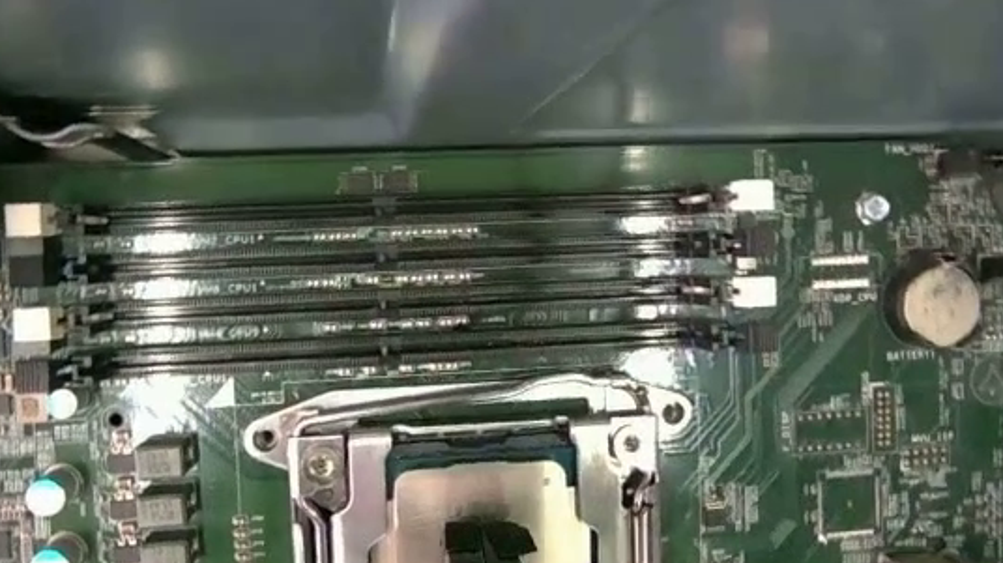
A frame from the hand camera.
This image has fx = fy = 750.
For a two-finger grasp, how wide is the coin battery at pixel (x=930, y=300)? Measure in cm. My estimate is 2.3 centimetres.
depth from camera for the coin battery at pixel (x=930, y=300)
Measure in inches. It's roughly 6.9 inches from the lens.
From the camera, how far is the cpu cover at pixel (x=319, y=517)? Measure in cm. 16.2 centimetres, roughly.
